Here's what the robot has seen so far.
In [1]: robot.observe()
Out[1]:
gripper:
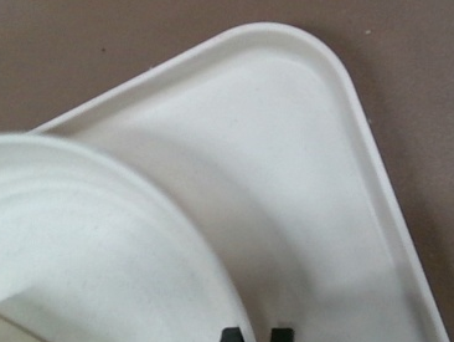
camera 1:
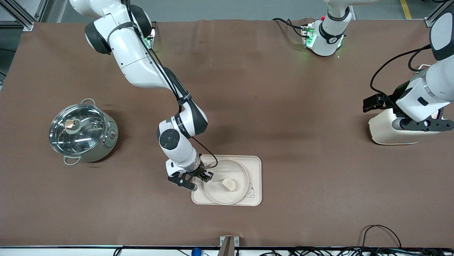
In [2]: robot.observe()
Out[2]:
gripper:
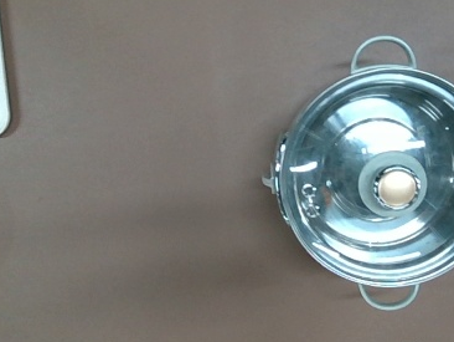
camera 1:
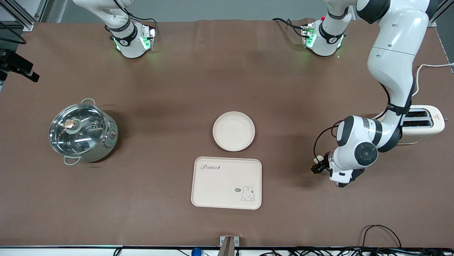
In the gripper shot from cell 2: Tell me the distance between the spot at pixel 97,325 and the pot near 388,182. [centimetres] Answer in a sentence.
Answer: Taking depth into account, the spot at pixel 97,325 and the pot near 388,182 are 49.6 cm apart.
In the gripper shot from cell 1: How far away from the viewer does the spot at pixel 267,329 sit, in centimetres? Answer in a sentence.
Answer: Measured from the camera, the spot at pixel 267,329 is 16.5 cm away.
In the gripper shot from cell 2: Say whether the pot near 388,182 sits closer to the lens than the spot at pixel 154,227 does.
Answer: Yep.
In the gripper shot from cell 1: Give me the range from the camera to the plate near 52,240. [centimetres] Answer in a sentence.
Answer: Measured from the camera, the plate near 52,240 is 19.4 cm away.
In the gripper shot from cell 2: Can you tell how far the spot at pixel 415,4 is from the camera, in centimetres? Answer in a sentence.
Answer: The picture puts the spot at pixel 415,4 at a depth of 60.3 cm.
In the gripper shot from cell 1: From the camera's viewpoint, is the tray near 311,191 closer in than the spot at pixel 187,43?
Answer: Yep.
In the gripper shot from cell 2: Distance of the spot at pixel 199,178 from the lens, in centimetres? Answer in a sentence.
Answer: The distance between the camera and the spot at pixel 199,178 comes out to 68.2 cm.
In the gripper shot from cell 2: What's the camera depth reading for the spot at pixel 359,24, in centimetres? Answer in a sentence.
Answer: The camera sees the spot at pixel 359,24 at a depth of 62.0 cm.
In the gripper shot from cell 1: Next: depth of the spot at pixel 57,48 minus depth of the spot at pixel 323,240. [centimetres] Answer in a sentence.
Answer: The range offset of the spot at pixel 57,48 beyond the spot at pixel 323,240 is 5.4 cm.
